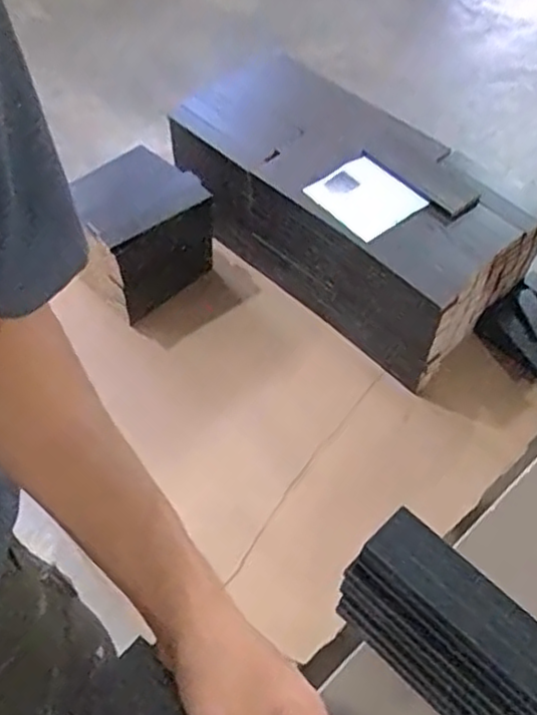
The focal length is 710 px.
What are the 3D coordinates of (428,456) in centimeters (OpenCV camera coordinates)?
(39.3, 24.3, 171.7)

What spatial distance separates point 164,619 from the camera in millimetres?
417

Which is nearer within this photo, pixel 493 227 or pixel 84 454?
pixel 84 454

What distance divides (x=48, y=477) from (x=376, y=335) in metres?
1.326

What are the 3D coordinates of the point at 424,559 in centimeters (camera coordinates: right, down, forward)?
(12.8, 16.6, 57.2)

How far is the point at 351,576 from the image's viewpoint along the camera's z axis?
0.615m

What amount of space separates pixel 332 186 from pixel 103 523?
52.04 inches

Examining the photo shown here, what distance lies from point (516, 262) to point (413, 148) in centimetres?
37.6

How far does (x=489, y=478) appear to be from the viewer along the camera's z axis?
162.7cm

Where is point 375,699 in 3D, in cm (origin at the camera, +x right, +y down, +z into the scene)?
(9.7, 31.0, 62.9)

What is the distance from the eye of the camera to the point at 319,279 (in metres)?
1.724

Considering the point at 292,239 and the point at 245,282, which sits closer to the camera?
the point at 292,239

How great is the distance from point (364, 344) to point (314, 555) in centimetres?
58.0

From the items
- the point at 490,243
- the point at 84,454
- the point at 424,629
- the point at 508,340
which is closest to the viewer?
the point at 84,454

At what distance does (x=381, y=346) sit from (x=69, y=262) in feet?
4.386

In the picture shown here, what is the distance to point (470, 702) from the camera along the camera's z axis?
0.575 m

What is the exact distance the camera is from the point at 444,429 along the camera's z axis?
169.5 centimetres

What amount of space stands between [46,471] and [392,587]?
0.984ft

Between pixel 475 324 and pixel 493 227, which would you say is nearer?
pixel 493 227

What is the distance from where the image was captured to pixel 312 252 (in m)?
1.675

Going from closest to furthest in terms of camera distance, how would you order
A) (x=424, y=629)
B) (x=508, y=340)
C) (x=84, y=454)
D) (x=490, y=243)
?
(x=84, y=454) → (x=424, y=629) → (x=490, y=243) → (x=508, y=340)

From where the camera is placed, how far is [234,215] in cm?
174.1

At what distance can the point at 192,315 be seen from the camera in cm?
175.4
